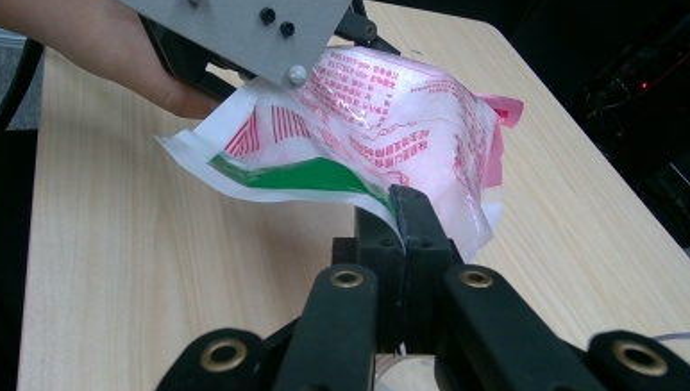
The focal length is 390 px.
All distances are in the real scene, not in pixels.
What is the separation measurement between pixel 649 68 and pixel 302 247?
1980 millimetres

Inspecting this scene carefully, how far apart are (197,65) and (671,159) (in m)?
1.70

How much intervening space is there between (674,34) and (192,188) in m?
2.03

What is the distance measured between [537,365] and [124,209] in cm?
25.4

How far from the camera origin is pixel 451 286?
0.07 meters

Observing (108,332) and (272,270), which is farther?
(272,270)

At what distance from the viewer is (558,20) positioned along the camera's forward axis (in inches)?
53.15

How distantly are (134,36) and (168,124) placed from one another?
0.428 feet

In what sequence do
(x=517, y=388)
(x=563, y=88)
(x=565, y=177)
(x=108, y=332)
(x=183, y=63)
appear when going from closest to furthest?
1. (x=517, y=388)
2. (x=183, y=63)
3. (x=108, y=332)
4. (x=565, y=177)
5. (x=563, y=88)

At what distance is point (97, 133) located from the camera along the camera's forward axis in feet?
0.89

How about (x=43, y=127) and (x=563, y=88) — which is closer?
(x=43, y=127)

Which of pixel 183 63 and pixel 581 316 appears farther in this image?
pixel 581 316

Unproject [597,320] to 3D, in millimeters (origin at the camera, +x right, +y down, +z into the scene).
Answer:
(217, 107, 326)

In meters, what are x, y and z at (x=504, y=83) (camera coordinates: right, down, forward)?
(0.220, -0.155, 0.525)

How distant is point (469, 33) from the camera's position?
58.2cm

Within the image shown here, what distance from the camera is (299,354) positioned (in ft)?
0.18

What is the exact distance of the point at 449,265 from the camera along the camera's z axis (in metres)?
0.08

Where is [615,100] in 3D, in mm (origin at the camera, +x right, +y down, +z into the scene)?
(1200, -420, 1680)

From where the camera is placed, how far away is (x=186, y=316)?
221mm

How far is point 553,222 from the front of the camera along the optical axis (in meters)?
0.38

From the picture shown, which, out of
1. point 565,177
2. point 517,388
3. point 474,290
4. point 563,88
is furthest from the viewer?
point 563,88

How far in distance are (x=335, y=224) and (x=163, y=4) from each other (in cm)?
21.1

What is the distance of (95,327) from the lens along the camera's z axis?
203mm
